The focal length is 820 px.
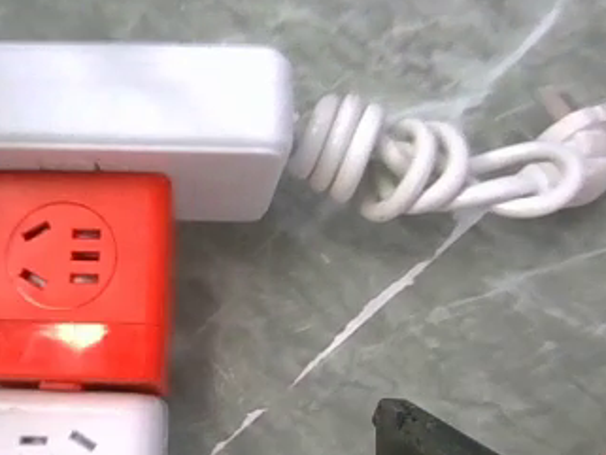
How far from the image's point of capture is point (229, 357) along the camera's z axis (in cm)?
28.8

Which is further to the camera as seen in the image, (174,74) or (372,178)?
(372,178)

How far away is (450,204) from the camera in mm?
271

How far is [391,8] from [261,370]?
0.145m

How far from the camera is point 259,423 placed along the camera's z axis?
11.10 inches

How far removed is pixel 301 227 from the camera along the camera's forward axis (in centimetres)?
30.2

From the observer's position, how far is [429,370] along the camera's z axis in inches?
11.35

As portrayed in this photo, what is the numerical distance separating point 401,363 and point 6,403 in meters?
0.136

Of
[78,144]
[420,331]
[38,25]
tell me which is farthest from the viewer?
[38,25]

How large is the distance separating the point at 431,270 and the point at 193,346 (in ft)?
0.287

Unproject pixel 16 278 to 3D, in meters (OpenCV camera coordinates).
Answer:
(-0.080, 0.014, 0.220)

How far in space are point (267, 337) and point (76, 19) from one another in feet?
0.485

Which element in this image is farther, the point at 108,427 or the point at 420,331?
the point at 420,331

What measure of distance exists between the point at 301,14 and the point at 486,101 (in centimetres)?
7.6

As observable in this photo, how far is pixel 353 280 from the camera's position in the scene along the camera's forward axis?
0.974 ft

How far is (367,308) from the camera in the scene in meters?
0.294

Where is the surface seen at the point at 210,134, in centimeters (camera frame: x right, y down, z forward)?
(-2.5, -2.4, 21.7)

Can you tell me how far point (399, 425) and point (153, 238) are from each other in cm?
11.2

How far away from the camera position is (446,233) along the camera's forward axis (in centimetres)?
30.2

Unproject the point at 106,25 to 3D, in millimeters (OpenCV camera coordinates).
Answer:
(-78, -79, 324)

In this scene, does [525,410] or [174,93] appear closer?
[174,93]

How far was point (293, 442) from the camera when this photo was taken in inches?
11.04

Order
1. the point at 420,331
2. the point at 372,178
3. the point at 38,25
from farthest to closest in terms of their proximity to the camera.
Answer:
the point at 38,25 → the point at 420,331 → the point at 372,178
